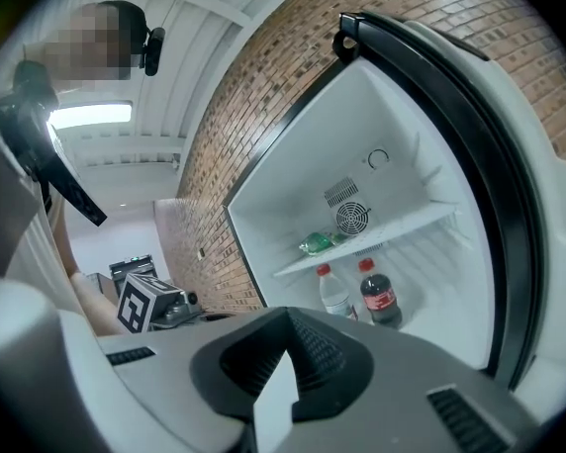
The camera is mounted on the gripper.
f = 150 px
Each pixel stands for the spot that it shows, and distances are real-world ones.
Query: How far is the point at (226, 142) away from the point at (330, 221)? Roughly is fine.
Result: Approximately 92 centimetres.
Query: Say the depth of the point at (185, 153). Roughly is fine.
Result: Looks like 144 centimetres.
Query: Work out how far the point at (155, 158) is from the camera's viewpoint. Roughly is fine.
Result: Somewhere near 161 centimetres.
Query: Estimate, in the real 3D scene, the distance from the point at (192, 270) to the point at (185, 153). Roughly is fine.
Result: About 155 centimetres, straight-line.
